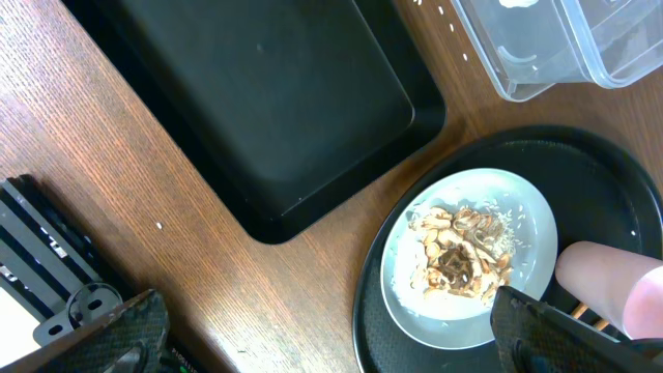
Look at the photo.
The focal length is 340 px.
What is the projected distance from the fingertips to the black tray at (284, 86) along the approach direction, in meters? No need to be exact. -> 0.22
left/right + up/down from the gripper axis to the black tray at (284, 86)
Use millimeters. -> 40 left, then 24 up
